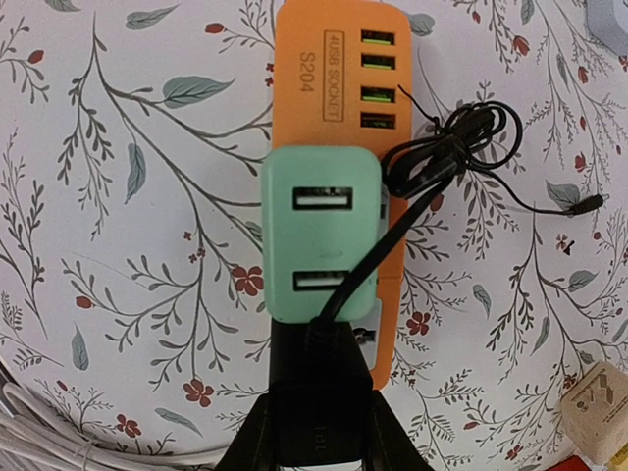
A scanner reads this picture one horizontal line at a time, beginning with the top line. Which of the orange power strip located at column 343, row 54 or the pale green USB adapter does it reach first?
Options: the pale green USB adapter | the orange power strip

the orange power strip

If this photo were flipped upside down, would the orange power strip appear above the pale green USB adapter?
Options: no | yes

no

